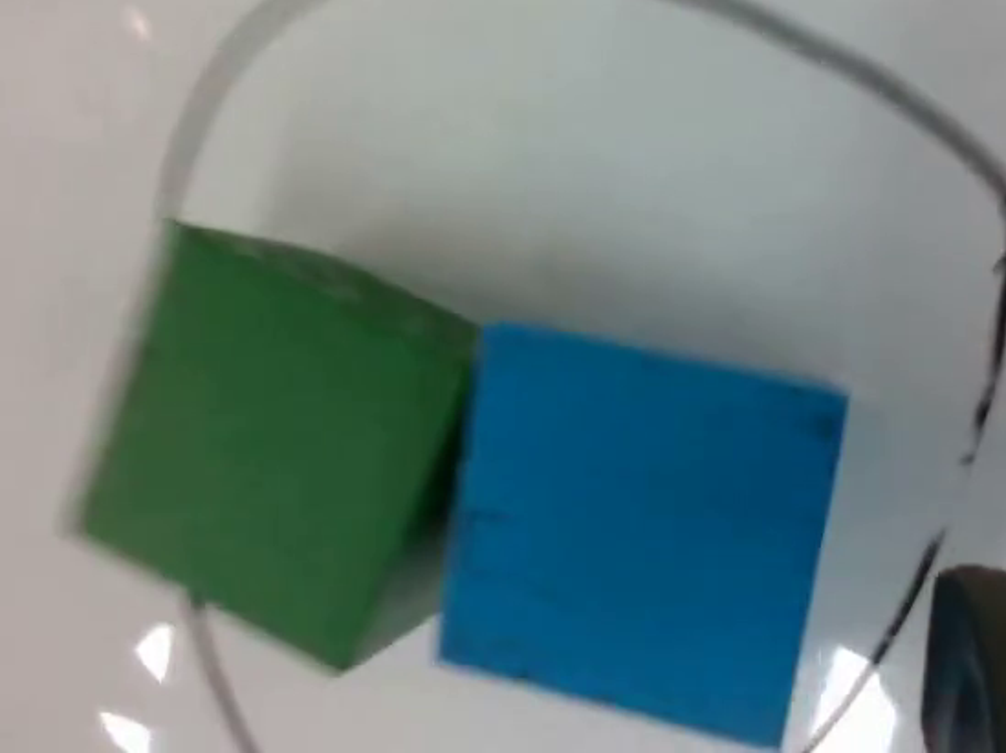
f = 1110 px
[request] Is the blue cube near (x=642, y=523) thinner than 3 inches in width?
[reply] yes
[request] What horizontal direction, left or right, takes the green cube near (x=277, y=444) to the blue cube near (x=642, y=523) in this picture?
[reply] right
